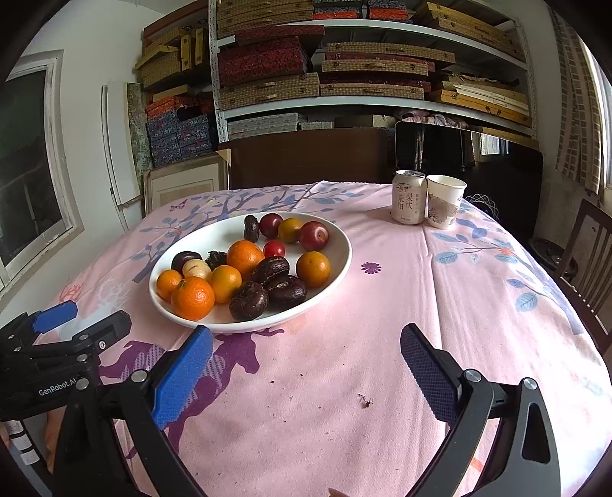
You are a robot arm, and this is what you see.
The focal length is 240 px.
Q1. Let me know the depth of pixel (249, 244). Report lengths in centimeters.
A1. It's 26.5 centimeters away.

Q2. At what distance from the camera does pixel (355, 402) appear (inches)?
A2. Around 5.9 inches.

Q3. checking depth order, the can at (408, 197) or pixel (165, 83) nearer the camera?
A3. The can at (408, 197), by the look of it.

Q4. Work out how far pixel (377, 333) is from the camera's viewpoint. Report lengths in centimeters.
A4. Somewhere near 20.5 centimeters.

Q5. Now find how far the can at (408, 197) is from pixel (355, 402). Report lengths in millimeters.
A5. My estimate is 330 millimeters.

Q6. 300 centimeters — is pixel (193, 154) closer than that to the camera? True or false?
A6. true

